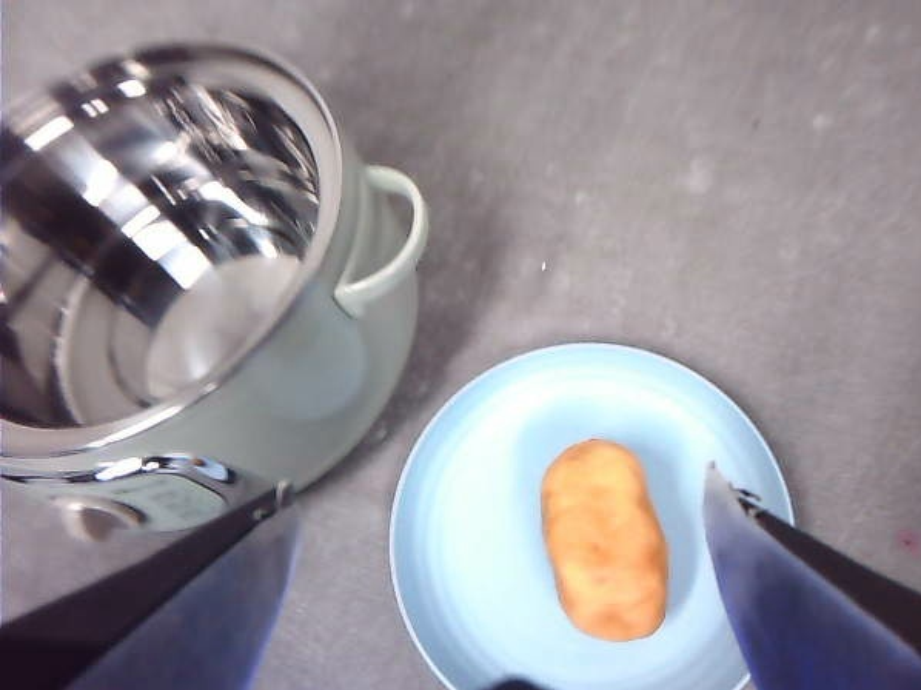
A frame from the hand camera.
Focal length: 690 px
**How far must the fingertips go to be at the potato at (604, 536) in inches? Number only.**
7.5

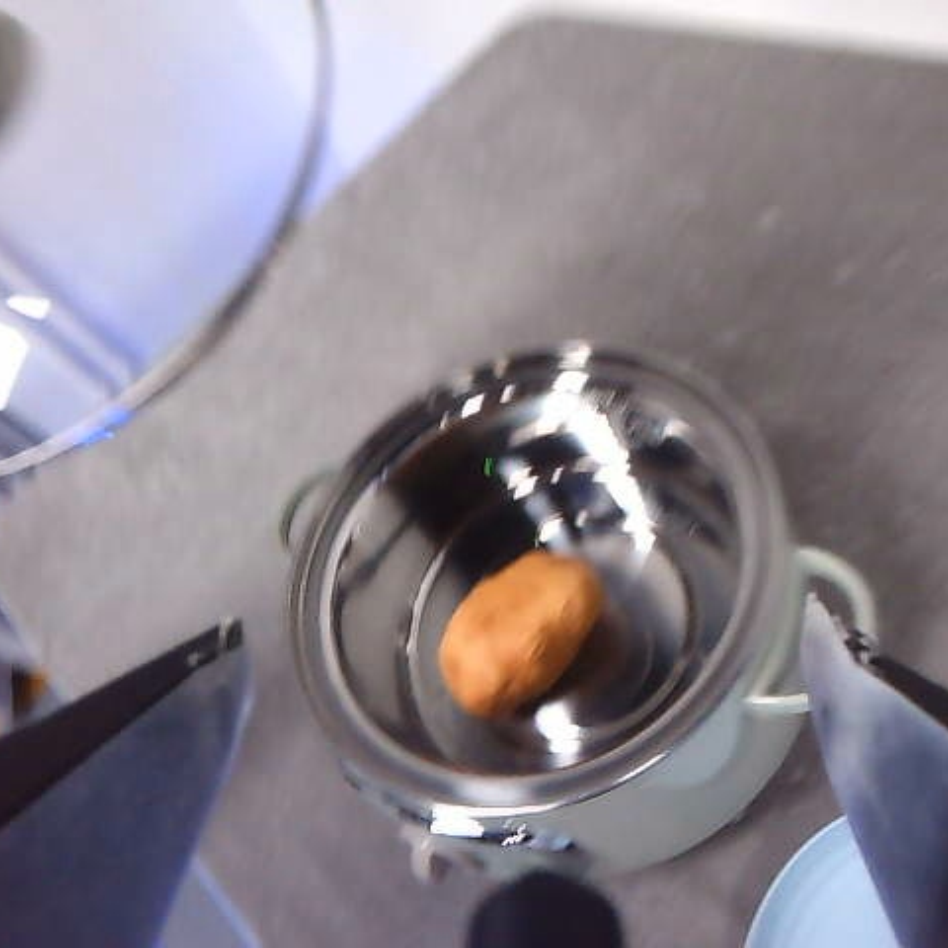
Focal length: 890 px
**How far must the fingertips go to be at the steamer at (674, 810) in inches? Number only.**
10.8

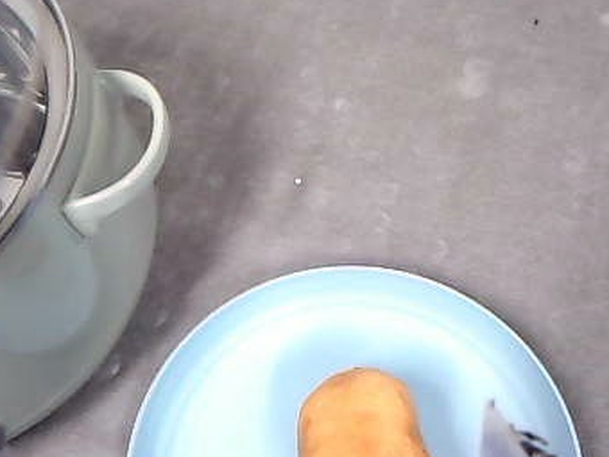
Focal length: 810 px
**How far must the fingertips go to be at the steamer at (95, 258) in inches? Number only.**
9.4

